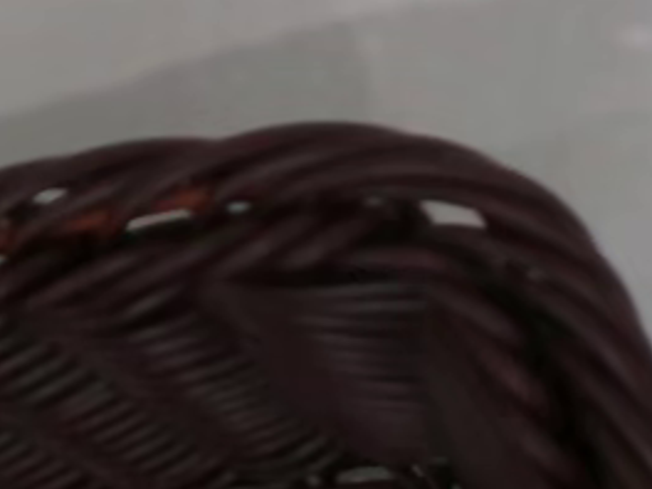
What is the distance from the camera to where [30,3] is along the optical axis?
30.7 centimetres

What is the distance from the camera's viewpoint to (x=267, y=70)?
296 mm

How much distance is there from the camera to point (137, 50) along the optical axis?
0.30m

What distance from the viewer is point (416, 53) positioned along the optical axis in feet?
0.96

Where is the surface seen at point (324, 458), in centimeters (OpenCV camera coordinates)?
(0.0, 3.9, 27.5)

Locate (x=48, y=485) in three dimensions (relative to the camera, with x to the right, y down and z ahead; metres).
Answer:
(-0.051, 0.044, 0.275)

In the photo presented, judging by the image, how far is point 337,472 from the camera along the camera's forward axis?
0.916 ft

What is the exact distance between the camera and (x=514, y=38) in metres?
0.29

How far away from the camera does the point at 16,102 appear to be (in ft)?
1.00

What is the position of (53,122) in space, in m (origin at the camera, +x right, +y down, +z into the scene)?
(-0.056, -0.025, 0.303)

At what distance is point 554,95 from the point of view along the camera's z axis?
0.938 feet

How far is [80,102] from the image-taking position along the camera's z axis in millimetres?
303
